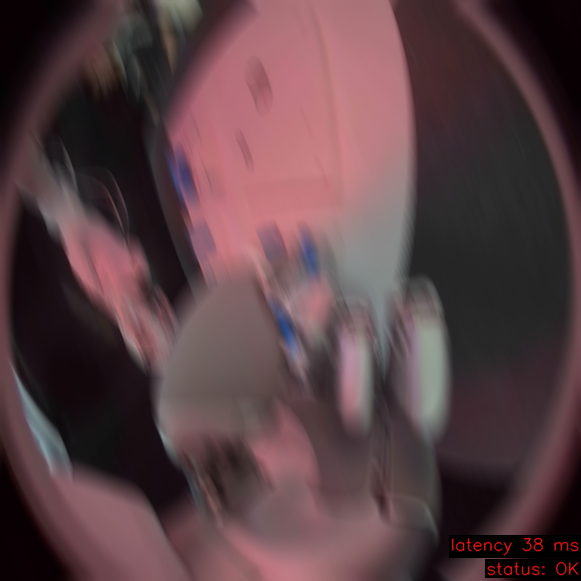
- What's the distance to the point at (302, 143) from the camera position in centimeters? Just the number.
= 10.4
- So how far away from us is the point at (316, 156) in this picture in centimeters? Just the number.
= 10.4
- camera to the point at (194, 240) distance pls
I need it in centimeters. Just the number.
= 22.4
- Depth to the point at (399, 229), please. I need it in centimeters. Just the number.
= 9.8
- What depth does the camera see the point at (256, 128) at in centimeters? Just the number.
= 11.8
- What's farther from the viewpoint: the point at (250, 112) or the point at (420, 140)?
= point at (250, 112)
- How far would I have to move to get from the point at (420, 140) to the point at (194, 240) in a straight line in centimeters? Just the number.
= 28.0
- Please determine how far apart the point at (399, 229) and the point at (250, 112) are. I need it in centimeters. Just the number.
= 15.1
